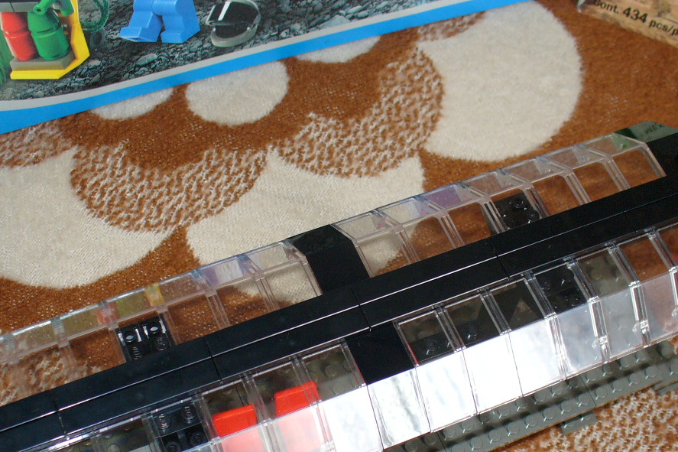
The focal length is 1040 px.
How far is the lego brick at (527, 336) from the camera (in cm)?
33.3
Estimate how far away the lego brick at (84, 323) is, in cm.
32.4
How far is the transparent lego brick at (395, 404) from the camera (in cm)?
31.9
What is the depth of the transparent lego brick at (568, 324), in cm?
33.7
